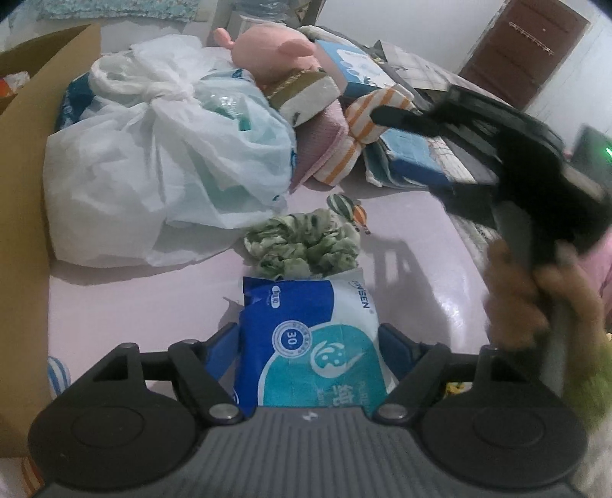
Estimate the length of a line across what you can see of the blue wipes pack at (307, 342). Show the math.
Actual span ≈ 6.3 cm
Opposite edges: (240, 344), (378, 341)
Span in pixels = √((378 − 240)² + (344 − 341)²) = 138 px
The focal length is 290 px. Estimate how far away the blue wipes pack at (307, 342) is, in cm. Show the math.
Depth = focal length × actual span ÷ span in pixels = 290 × 6.3 ÷ 138 = 13.2 cm
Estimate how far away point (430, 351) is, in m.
0.09
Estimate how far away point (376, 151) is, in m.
0.29
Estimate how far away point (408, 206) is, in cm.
31.1
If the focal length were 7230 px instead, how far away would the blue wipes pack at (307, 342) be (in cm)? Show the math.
Depth = focal length × actual span ÷ span in pixels = 7230 × 6.3 ÷ 138 = 330.1 cm
